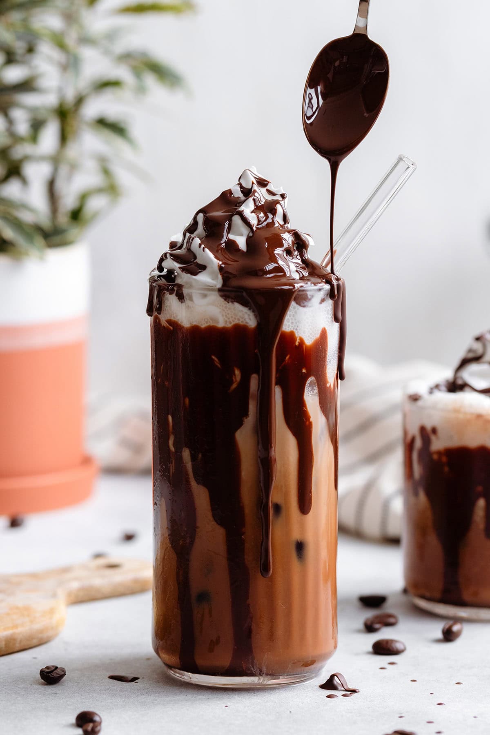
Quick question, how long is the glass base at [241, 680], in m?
That's around 0.053 metres.
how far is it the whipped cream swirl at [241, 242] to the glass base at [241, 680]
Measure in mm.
That's roughly 158 millimetres.
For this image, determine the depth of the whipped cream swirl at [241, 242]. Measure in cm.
Approximately 51.5 centimetres.
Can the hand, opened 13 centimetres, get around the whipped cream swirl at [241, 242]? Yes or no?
Yes.
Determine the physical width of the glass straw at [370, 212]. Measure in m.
Probably around 0.008 metres.
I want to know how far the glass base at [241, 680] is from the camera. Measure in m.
Around 0.522 metres.
